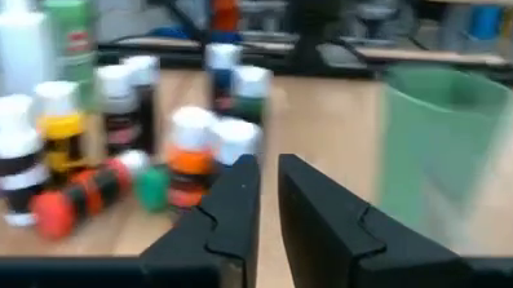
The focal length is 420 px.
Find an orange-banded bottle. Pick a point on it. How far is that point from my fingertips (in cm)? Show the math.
Where the fingertips would meet: pixel (264, 170), depth ≈ 10.9 cm
Orange-banded bottle: pixel (100, 186), depth ≈ 33.2 cm
Ahead = object depth - fingertip depth = 33.2 - 10.9 = 22.3 cm
Right of the fingertips ≈ -10.9 cm
Down from the fingertips ≈ 5.1 cm
Total distance = √(ahead² + right² + down²) = √(22.3² + (-10.9)² + 5.1²) = 25.3 cm
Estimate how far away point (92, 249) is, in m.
0.305
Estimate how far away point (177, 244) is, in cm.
6.1
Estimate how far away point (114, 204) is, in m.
0.352
